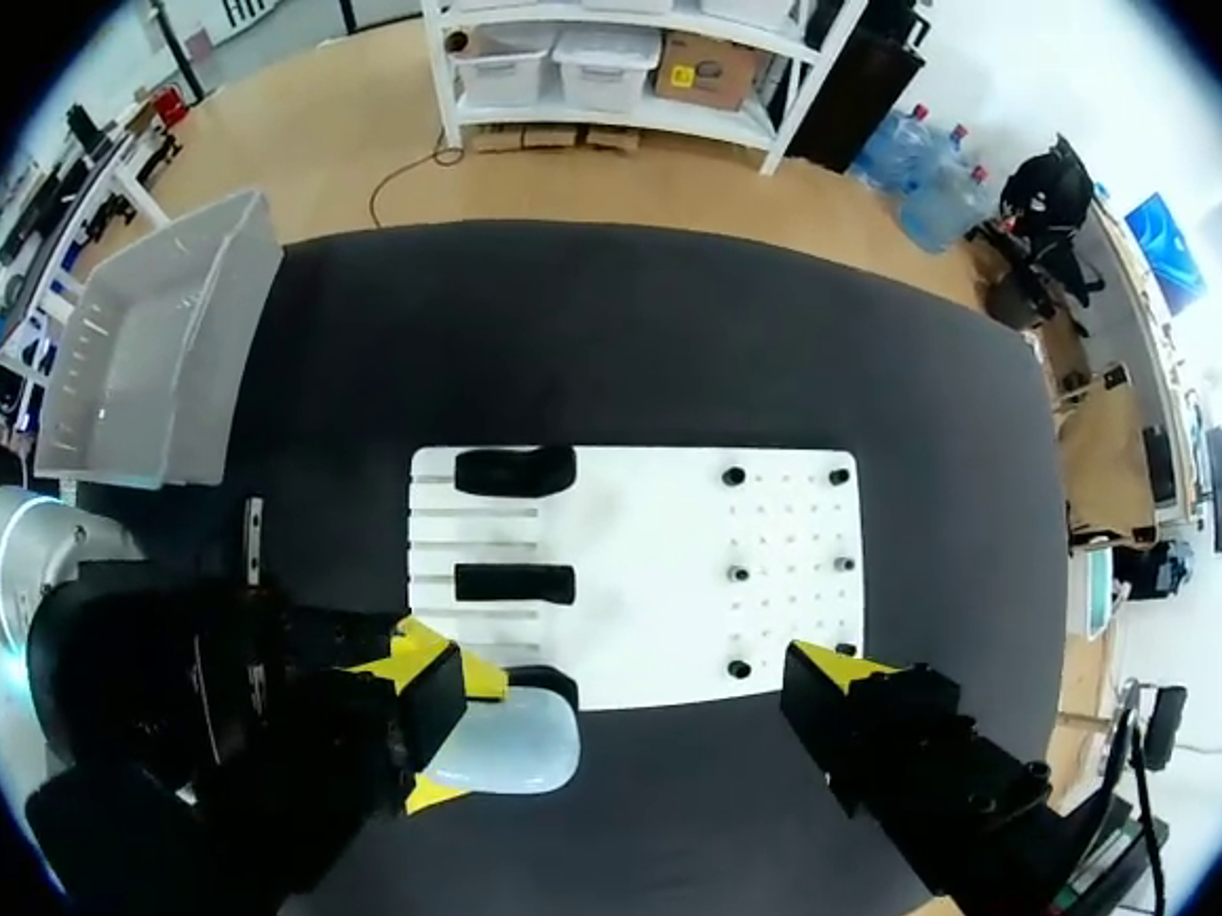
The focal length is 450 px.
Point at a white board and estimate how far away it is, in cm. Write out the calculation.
Position in the image: (653, 532)
Opposite edges: (636, 448), (636, 705)
Size in pixels = 705 - 448 = 257 px
Actual size: about 15.7 cm
Depth = focal length * actual size / size in pixels = 450 * 15.7 / 257 = 27.5 cm
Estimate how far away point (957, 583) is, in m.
0.30
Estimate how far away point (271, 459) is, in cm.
23.8
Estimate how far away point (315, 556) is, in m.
0.23
